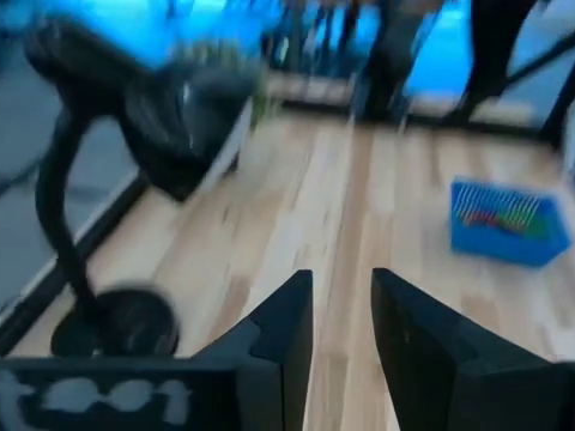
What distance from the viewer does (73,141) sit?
317 mm

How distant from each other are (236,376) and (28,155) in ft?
9.311

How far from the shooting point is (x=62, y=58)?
0.929 feet

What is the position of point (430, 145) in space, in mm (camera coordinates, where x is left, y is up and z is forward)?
(-290, 142, 770)

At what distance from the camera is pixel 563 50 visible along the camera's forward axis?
670mm

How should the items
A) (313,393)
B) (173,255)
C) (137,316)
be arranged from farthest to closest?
(173,255), (137,316), (313,393)

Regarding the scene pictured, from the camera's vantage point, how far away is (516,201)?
569mm

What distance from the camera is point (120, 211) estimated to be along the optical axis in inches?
23.29

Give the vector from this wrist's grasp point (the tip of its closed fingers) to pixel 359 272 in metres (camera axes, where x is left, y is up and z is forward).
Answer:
(-0.081, -0.056, 0.406)

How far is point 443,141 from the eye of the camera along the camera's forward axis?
30.68 inches

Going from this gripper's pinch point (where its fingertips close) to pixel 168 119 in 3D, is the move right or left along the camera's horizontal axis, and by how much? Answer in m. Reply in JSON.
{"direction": "left", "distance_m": 0.107}

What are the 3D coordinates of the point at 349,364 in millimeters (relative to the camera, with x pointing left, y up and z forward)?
(-67, -162, 414)

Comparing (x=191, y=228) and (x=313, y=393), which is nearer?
(x=313, y=393)

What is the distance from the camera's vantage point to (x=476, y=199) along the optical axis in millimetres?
587

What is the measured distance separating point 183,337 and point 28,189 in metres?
2.126

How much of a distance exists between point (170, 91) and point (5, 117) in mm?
3091

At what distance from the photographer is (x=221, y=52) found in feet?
1.813

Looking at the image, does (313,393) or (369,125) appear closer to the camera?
(313,393)

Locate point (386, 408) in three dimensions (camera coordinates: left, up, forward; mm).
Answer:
(-99, -193, 378)

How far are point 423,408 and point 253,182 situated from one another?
1.997 feet

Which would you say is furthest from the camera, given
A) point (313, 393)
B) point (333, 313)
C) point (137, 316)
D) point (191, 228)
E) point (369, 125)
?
point (369, 125)

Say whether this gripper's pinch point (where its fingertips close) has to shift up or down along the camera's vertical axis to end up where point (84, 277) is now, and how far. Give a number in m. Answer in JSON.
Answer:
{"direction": "down", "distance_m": 0.043}

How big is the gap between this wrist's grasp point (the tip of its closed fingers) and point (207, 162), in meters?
0.208

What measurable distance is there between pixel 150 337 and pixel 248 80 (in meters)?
0.275

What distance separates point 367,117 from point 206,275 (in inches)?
20.27

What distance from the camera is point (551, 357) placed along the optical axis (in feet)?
1.363
